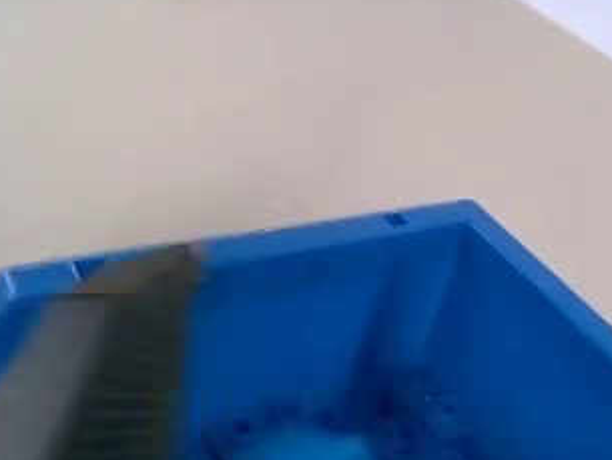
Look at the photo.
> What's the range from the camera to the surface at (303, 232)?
roughly 22.1 cm
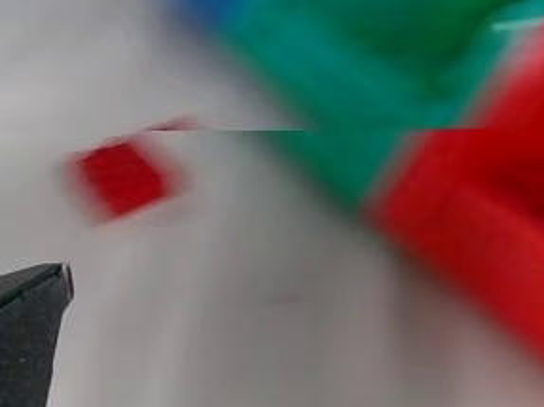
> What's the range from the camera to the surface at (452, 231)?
roughly 22.0 cm
